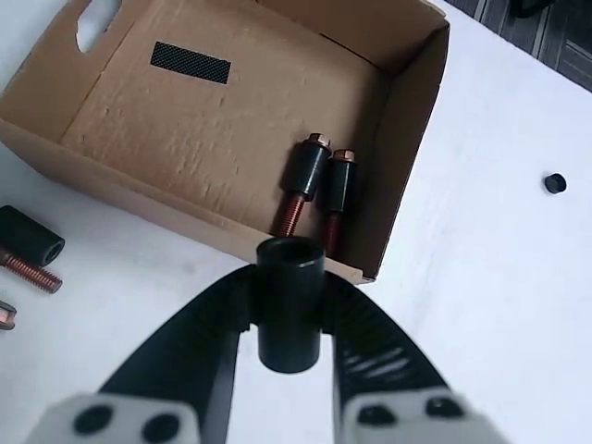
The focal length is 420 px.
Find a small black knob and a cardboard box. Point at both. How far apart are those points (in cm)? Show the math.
Small black knob: at (554, 183), depth: about 33.7 cm
Cardboard box: at (412, 129), depth: about 25.5 cm
Difference in the image plane: about 13.8 cm
Depth difference = 33.7 - 25.5 = 8.2 cm
Total distance = sqrt(difference in the image plane^2 + depth difference^2) = sqrt(13.8^2 + 8.2^2) = 16.1 cm
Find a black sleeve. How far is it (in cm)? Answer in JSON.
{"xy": [291, 324], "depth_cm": 12.5}
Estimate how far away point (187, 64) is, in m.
0.277
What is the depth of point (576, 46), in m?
1.285
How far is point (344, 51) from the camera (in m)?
0.313
